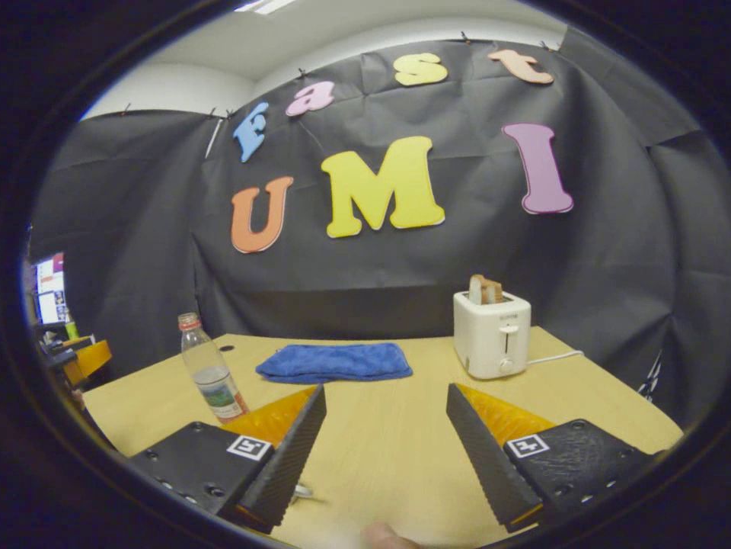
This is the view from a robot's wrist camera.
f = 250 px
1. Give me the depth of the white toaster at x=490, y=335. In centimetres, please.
It's 39.5 cm away.
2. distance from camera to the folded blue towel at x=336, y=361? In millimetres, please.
545 mm from the camera.
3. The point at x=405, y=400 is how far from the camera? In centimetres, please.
About 38.5 cm from the camera.
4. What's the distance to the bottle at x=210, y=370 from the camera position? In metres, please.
I'd estimate 0.257 m.
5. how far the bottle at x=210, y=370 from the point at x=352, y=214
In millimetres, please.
Around 631 mm, point to point.
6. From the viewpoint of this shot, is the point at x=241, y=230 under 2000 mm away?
Yep
